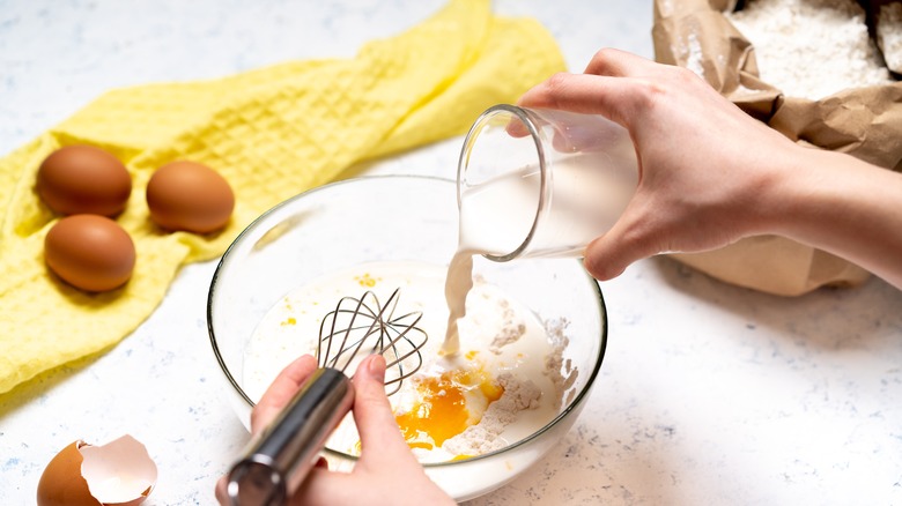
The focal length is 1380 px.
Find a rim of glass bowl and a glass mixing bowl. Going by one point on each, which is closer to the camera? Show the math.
Rim of glass bowl: pixel (346, 455), depth ~ 64.0 cm
Glass mixing bowl: pixel (398, 238), depth ~ 86.0 cm
Depths: 64.0 < 86.0
Answer: rim of glass bowl
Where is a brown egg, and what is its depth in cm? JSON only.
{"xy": [83, 181], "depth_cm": 83.7}
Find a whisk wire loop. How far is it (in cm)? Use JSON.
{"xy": [372, 336], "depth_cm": 78.5}
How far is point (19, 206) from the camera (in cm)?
84.3
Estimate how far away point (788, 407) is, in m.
0.797
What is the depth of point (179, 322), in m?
0.821
